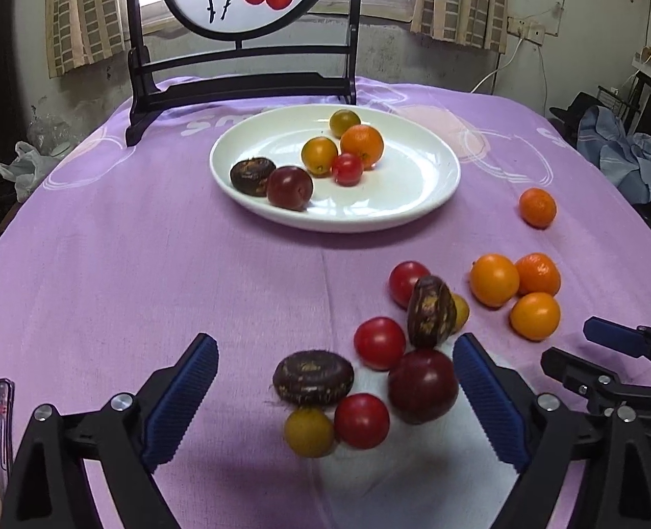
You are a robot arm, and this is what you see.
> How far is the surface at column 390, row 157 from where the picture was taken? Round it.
Approximately 34cm.
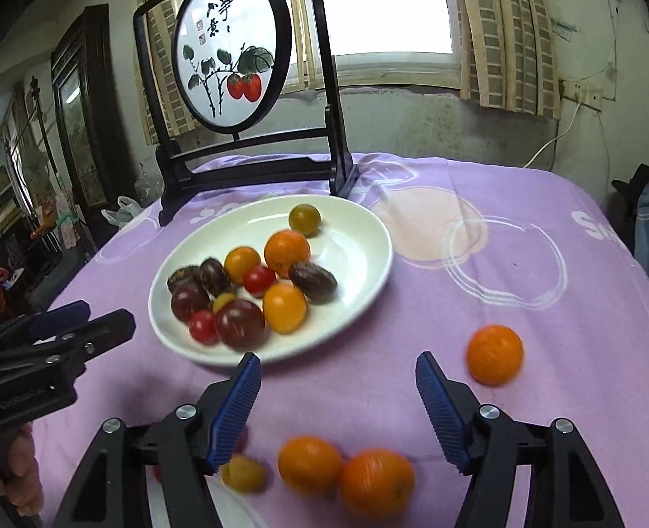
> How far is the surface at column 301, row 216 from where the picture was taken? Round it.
Approximately 32cm.
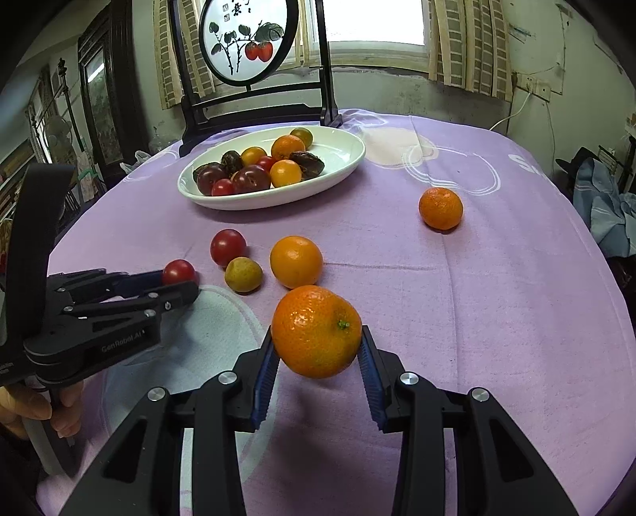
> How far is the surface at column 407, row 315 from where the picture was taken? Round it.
Approximately 16cm.
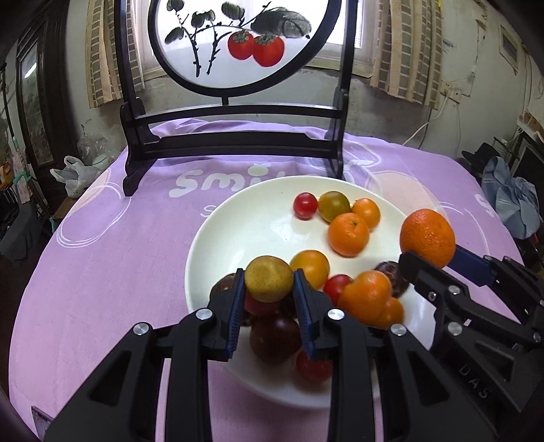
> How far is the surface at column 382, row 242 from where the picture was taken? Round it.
Approximately 22cm.
